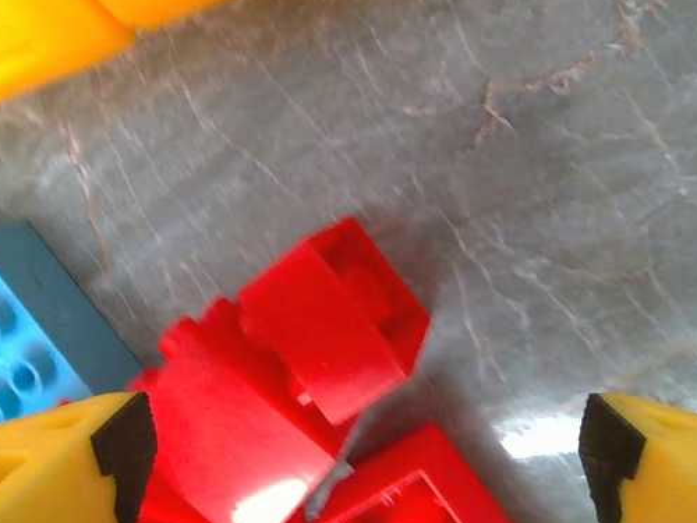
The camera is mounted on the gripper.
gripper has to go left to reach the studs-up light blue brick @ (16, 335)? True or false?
True

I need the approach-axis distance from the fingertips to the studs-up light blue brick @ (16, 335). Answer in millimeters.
About 39 mm.

